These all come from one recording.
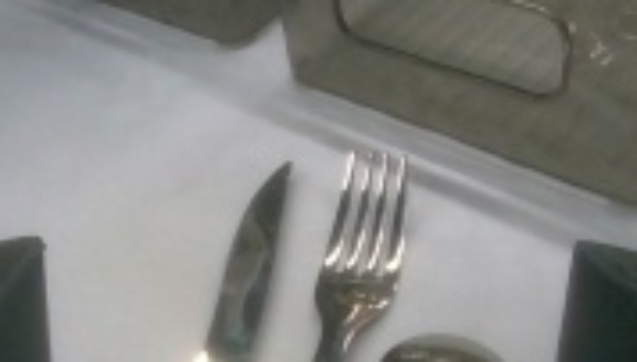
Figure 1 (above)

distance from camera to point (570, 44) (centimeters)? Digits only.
23.3

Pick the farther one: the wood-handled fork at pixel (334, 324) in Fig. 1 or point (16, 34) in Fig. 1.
point (16, 34) in Fig. 1

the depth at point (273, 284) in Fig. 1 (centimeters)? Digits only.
24.8

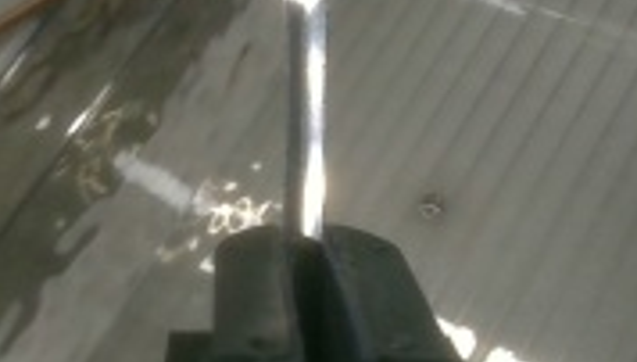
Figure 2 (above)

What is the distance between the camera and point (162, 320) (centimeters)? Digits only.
25.9

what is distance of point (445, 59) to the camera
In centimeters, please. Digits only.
28.6

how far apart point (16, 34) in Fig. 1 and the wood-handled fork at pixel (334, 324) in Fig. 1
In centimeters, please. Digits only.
25.1

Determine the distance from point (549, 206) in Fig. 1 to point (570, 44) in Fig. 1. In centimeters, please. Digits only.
5.4

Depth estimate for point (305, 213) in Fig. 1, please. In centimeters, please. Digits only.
27.0

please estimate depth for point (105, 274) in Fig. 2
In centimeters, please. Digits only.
26.9

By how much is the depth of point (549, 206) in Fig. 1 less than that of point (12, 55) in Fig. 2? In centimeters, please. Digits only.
5.9

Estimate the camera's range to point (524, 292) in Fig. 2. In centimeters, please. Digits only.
24.6

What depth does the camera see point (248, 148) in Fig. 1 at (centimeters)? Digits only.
29.8

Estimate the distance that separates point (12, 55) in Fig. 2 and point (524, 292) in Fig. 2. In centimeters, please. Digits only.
22.3

